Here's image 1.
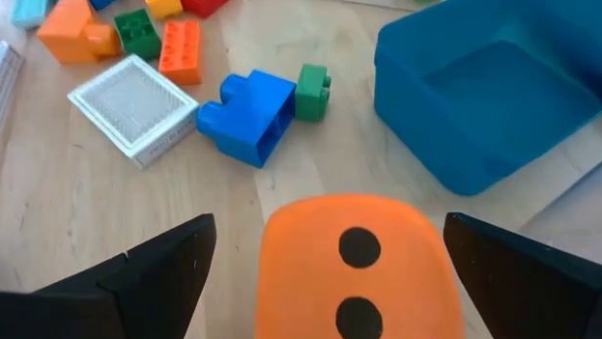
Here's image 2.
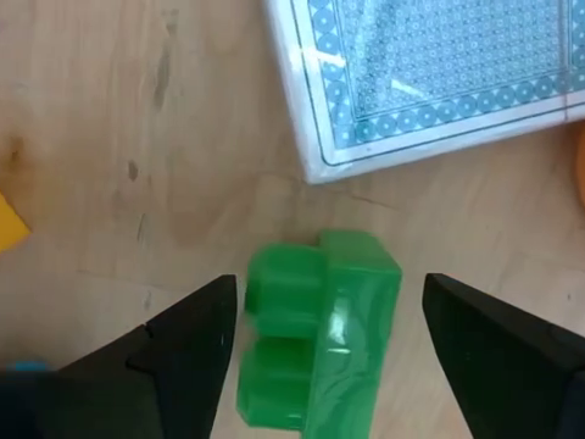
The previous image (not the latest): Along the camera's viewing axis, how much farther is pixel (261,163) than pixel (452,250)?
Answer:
about 5.1 in
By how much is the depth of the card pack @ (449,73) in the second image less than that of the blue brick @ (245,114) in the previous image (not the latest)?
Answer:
4.8 in
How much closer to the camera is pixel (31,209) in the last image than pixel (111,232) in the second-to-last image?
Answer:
3.9 in
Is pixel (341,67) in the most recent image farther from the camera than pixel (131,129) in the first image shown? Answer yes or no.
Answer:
no
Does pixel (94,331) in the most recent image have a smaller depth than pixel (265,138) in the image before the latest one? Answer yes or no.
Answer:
yes
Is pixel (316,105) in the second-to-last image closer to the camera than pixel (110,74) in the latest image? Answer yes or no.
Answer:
no
